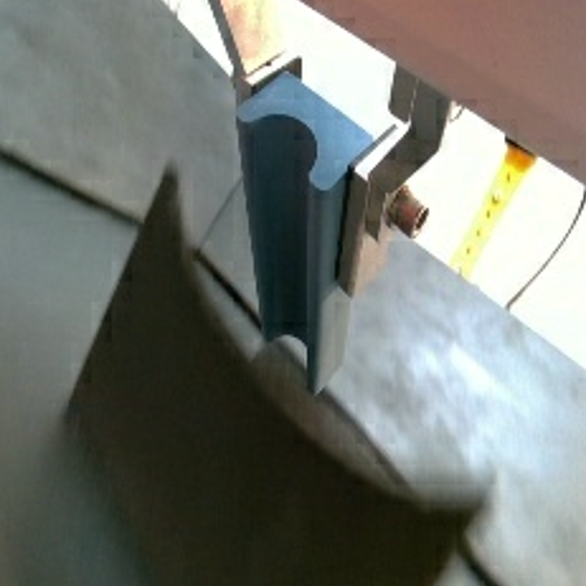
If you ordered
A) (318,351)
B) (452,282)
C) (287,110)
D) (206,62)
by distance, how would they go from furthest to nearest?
(206,62), (452,282), (318,351), (287,110)

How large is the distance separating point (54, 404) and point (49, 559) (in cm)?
5.1

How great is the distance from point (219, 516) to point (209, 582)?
0.043 feet

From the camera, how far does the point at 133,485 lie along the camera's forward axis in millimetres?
121

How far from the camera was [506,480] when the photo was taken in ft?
0.968

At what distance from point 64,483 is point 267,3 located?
0.125 metres

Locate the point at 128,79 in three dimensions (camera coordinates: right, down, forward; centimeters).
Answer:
(-15.8, -15.4, 38.0)

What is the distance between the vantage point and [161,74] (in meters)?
0.419

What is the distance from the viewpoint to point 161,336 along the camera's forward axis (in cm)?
12.5

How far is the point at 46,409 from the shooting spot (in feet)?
0.436

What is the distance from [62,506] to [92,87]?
31.5 centimetres

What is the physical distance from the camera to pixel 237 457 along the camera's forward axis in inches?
4.08

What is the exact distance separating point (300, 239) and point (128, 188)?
0.268m

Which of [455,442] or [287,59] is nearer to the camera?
[287,59]

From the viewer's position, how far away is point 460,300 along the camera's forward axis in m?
0.405

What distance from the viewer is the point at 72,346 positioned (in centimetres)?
17.0

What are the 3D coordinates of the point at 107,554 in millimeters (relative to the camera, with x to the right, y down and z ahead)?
(-51, 54, 107)

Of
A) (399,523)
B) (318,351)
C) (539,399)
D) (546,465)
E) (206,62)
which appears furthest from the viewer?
(206,62)

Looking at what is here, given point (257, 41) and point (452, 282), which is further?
point (452, 282)

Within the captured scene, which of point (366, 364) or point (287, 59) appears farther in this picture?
point (366, 364)

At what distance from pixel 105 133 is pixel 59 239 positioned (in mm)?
133

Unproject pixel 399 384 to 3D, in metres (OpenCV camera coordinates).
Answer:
(0.091, 0.059, 0.341)

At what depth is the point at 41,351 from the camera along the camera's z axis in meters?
0.154
